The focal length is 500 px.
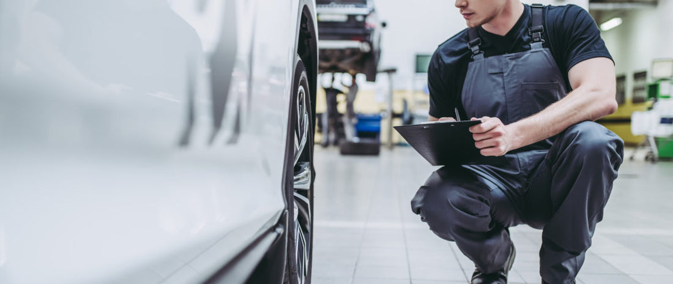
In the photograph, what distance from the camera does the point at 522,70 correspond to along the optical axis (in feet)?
5.18

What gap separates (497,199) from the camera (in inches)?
60.8

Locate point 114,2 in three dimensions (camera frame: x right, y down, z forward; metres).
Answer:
(-0.19, -0.12, 0.43)

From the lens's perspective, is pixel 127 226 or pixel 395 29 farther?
pixel 395 29

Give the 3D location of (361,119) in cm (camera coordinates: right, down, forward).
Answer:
(49, -44, 998)

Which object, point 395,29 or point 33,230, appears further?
point 395,29

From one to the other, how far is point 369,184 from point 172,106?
4343 mm

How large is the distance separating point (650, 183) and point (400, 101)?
9472 millimetres

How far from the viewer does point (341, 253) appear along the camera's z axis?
2295 millimetres

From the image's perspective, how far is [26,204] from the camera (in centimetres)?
34

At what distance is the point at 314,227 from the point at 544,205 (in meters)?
1.53

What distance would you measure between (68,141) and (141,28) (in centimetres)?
14

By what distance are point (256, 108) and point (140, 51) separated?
0.40m

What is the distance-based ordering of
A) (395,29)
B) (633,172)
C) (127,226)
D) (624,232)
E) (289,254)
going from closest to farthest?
(127,226)
(289,254)
(624,232)
(633,172)
(395,29)

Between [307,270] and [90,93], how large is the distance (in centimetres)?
121

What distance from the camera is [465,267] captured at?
2.09 meters

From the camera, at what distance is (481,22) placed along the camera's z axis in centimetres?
158

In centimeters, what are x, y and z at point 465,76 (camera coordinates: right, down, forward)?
(45, -23, 176)

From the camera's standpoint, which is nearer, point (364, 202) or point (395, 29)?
point (364, 202)

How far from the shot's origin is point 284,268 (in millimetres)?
982

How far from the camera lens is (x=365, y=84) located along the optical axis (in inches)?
587

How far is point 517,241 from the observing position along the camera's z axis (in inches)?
101

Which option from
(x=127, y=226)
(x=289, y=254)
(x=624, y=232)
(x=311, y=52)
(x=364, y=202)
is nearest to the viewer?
(x=127, y=226)
